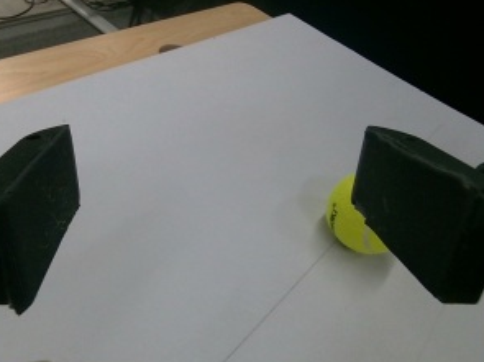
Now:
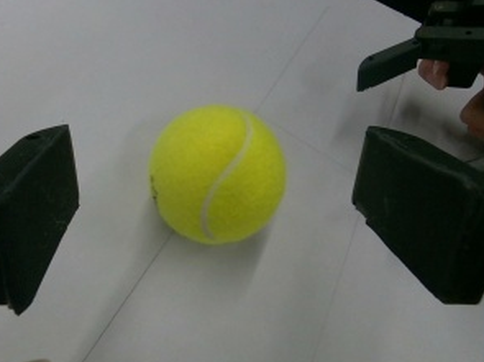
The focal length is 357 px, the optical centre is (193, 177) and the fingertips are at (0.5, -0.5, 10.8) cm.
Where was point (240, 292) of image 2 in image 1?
[370, 292]
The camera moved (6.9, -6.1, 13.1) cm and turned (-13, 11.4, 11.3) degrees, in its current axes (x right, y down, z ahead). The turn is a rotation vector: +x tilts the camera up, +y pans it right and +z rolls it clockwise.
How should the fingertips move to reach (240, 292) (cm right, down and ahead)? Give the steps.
Same point in image 1: (370, 292)
Lens distortion: small
With the camera's turn undone = (370, 292) rotated by (13, -11.4, -11.3) degrees = (293, 176)
Disparity in y = 176 − 292 = -116 px
Pixels from centre = 176 − 177 = -1 px
Depth = (focal length × move down − pixels from centre × move ahead) / disparity = (357 × (-6.1) − (-1) × 13.1) / (-116) = (-2177.7 − (-13.1)) / (-116) = -2164.6 / (-116) = 18.7 cm
Right of the camera = (x − centre x) × depth / focal length = (240 − 193) × 18.7 / 357 = 2.5 cm
Down from the camera = (y − centre y) × depth / focal length = (292 − 177) × 18.7 / 357 = 6.0 cm
From the fingertips = (right, down, depth) − fingertips = (2.5, 6.0, 18.7) − (0.5, -0.5, 10.8) = (2.0, 6.5, 7.9) cm
Between the fingers? no
